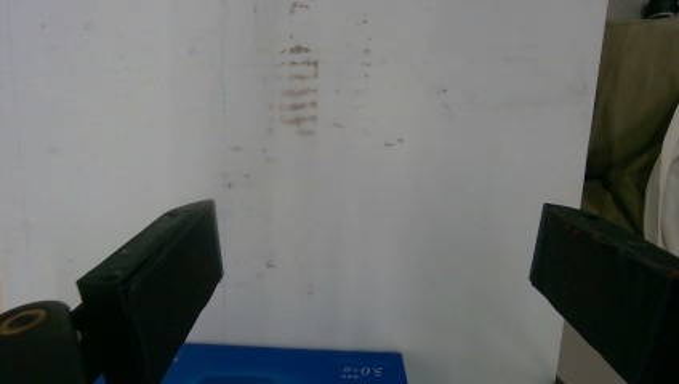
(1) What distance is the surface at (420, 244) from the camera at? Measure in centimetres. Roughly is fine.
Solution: 30
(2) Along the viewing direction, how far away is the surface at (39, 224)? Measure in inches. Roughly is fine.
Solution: 12
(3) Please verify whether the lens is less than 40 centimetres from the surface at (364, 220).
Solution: Yep
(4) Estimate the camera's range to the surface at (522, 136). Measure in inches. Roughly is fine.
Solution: 11
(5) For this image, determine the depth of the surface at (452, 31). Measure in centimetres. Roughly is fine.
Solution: 27
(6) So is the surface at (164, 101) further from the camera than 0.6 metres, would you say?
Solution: Nope
